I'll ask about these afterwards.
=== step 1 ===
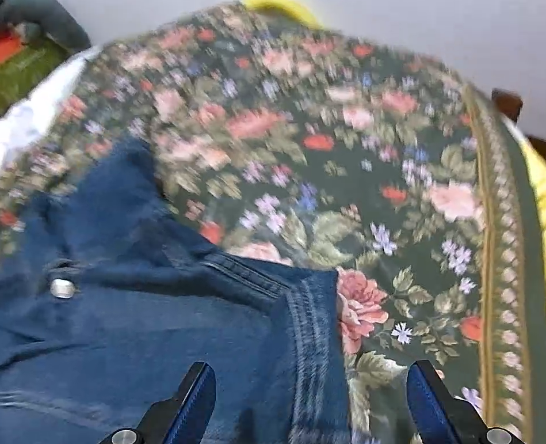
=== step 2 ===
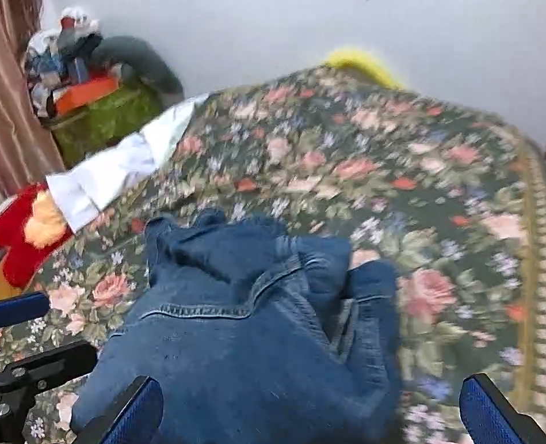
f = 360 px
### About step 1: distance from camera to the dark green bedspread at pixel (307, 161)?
Approximately 30.5cm.

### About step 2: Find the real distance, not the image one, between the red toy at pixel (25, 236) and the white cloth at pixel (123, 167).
Approximately 26.1cm.

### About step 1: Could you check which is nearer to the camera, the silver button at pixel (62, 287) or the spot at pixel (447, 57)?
The silver button at pixel (62, 287).

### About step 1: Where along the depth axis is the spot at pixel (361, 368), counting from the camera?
Approximately 19.7cm.

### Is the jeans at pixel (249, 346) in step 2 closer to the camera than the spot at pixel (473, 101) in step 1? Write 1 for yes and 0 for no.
1

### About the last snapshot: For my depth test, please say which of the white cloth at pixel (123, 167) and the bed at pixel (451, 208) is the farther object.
The white cloth.

